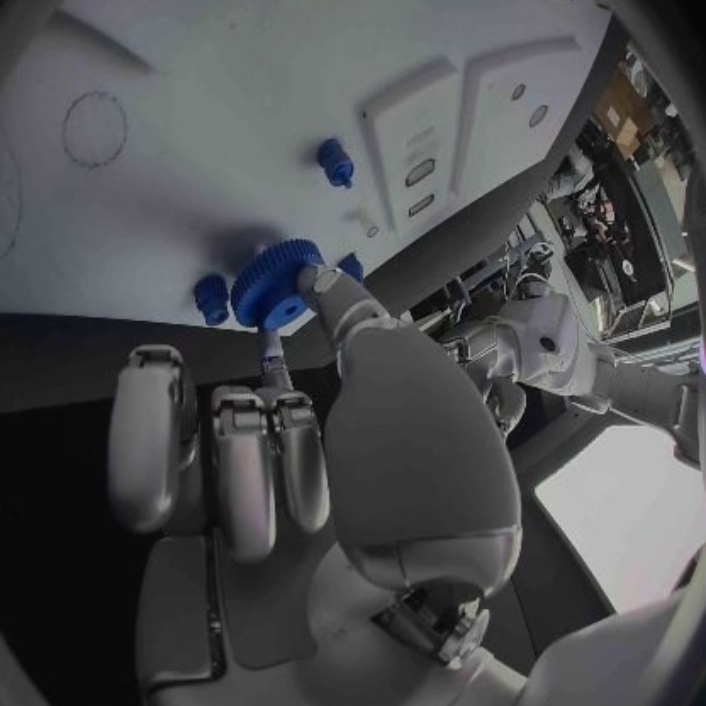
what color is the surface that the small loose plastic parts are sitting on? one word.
white
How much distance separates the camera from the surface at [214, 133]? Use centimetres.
The distance from the camera to the surface at [214, 133] is 6.0 centimeters.
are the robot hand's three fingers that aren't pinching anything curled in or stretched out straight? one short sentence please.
they're curled in toward the palm.
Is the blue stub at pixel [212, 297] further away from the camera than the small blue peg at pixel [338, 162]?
Yep.
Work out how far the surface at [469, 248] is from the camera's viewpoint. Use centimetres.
From the lens, the surface at [469, 248] is about 40.1 centimeters away.
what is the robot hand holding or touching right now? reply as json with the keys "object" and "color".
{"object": "gear", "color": "blue"}
